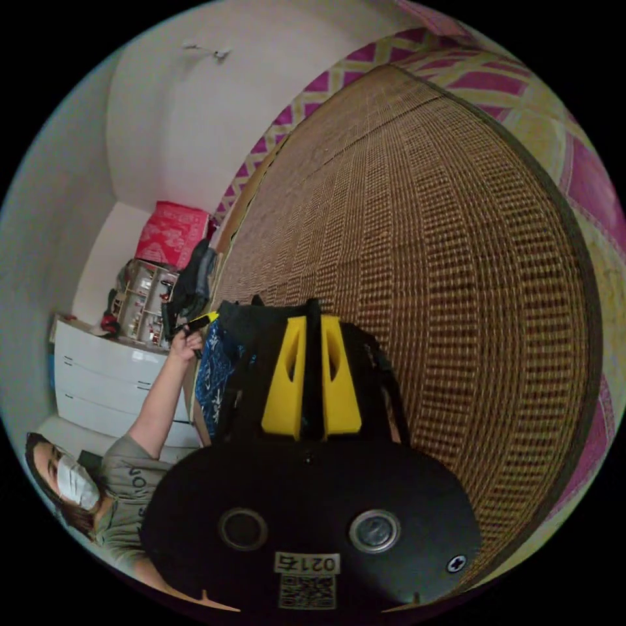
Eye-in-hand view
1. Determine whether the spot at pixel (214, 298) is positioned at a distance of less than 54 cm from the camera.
No.
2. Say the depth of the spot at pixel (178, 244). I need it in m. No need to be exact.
Approximately 2.50 m.
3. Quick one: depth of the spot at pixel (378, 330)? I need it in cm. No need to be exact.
Approximately 16 cm.
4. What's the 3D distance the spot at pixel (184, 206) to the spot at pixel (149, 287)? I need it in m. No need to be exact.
Approximately 1.60 m.
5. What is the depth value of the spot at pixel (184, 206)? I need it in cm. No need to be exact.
Approximately 246 cm.
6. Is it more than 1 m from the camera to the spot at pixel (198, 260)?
No.
